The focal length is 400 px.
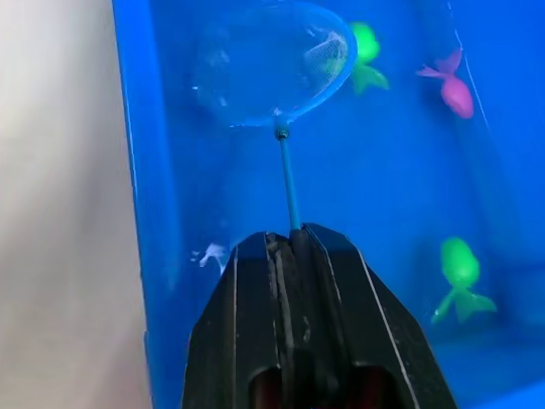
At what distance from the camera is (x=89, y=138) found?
0.555 ft

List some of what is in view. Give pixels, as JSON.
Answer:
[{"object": "small round net", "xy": [272, 61]}]

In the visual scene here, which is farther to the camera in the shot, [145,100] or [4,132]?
[4,132]

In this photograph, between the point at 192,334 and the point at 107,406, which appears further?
the point at 107,406

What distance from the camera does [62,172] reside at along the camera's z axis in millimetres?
162

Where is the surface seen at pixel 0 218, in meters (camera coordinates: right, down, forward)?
(-0.106, 0.005, 0.149)

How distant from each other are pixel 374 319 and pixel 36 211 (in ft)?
0.47

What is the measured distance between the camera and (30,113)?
16.4 centimetres

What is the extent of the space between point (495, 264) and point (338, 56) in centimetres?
12.6

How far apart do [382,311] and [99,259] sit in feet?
0.42

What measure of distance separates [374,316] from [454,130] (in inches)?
7.16

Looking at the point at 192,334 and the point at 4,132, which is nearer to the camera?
the point at 192,334

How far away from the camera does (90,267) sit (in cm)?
15.4

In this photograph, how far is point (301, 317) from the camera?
2.56 inches

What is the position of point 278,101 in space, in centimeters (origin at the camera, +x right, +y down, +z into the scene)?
(0.2, -4.1, 16.0)

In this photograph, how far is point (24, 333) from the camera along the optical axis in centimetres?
14.0

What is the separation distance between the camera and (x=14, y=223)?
15.0 cm

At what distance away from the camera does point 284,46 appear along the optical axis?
0.17 metres
